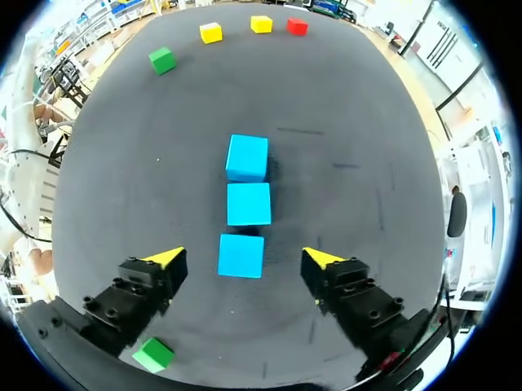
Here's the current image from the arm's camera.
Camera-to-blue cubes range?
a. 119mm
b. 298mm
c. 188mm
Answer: a
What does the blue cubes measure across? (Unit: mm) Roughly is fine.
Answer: 30mm.
